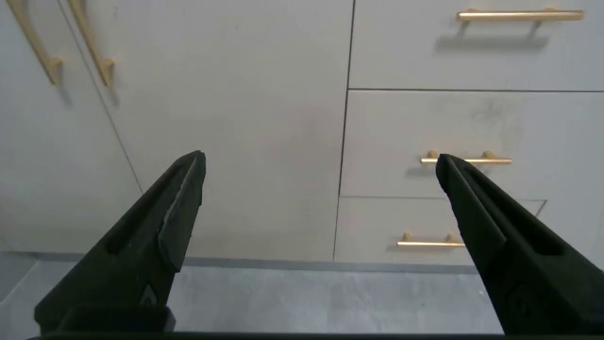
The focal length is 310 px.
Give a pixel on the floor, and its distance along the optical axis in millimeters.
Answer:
(282, 302), 731 millimeters

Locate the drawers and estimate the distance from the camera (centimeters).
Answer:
(444, 123), 47.2 centimeters

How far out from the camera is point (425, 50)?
1.346 ft

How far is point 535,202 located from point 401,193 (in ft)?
0.841

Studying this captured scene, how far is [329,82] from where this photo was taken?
44.2 centimetres

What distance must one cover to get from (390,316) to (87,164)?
2.296ft

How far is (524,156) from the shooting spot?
1.667 feet

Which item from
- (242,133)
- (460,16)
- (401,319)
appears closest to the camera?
(460,16)

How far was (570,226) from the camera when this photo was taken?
611mm

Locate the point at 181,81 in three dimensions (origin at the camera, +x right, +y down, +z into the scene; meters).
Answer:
(-0.177, -0.130, 0.457)

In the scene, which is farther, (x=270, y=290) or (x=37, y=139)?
(x=270, y=290)

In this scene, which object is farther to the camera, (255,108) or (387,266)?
(387,266)

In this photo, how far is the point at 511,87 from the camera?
44.0 cm

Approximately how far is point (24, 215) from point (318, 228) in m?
0.641

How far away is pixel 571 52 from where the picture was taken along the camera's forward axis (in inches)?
16.12

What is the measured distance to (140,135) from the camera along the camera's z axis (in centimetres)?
52.3

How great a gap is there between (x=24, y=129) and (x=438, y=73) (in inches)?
26.74

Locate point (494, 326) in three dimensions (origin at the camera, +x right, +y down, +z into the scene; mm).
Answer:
(428, 348, 683)

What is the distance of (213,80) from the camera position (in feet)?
1.483
